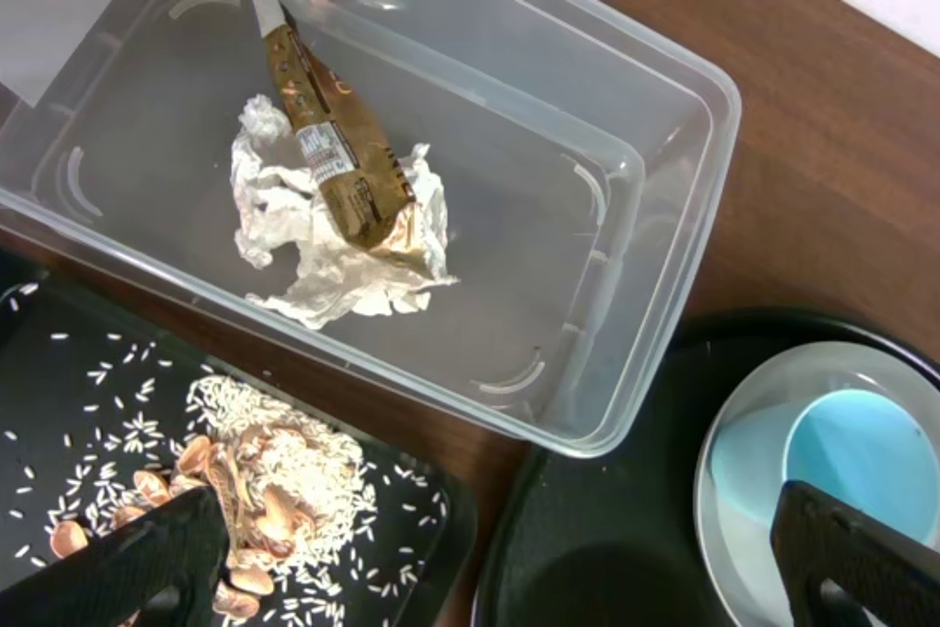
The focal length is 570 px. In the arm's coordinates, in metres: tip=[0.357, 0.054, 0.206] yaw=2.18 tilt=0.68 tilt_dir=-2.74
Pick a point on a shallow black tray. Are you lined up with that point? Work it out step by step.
Shallow black tray: pixel (594, 558)
Going straight down, the gripper lands at: (434, 459)
Error right in the image ≈ 0.088 m
Error up in the image ≈ -0.053 m
Image right, in the arm's axes = (cos(yaw), sin(yaw)) = (cos(2.18), sin(2.18)) = (-0.572, 0.820)
Image up, in the arm's axes = (-sin(yaw), cos(yaw)) = (-0.820, -0.572)
Move = error right × image right + error up × image up = 0.088 × (-0.572, 0.820) + (-0.053) × (-0.820, -0.572) = (-0.007, 0.102) m
Target = tip + move = (0.357, 0.054) + (-0.007, 0.102) = (0.350, 0.156) m
Length of the move = √((-0.007)² + 0.102²) = 0.102 m
Lined up (within 0.02 m)? 0.102 ≥ 0.02, so no
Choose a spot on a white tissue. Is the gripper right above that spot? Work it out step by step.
White tissue: pixel (350, 281)
Going straight down, the gripper lands at: (434, 459)
Error right in the image ≈ -0.045 m
Error up in the image ≈ 0.083 m
Image right, in the arm's axes = (cos(yaw), sin(yaw)) = (cos(2.18), sin(2.18)) = (-0.572, 0.820)
Image up, in the arm's axes = (-sin(yaw), cos(yaw)) = (-0.820, -0.572)
Move = error right × image right + error up × image up = -0.045 × (-0.572, 0.820) + 0.083 × (-0.820, -0.572) = (-0.042, -0.084) m
Target = tip + move = (0.357, 0.054) + (-0.042, -0.084) = (0.315, -0.030) m
Length of the move = √((-0.042)² + (-0.084)²) = 0.094 m
Lined up (within 0.02 m)? 0.094 ≥ 0.02, so no
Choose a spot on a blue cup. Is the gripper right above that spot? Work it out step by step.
Blue cup: pixel (841, 441)
Going straight down, the gripper lands at: (434, 459)
Error right in the image ≈ 0.203 m
Error up in the image ≈ 0.011 m
Image right, in the arm's axes = (cos(yaw), sin(yaw)) = (cos(2.18), sin(2.18)) = (-0.572, 0.820)
Image up, in the arm's axes = (-sin(yaw), cos(yaw)) = (-0.820, -0.572)
Move = error right × image right + error up × image up = 0.203 × (-0.572, 0.820) + 0.011 × (-0.820, -0.572) = (-0.125, 0.160) m
Target = tip + move = (0.357, 0.054) + (-0.125, 0.160) = (0.232, 0.214) m
Length of the move = √((-0.125)² + 0.160²) = 0.203 m
Lined up (within 0.02 m)? 0.203 ≥ 0.02, so no
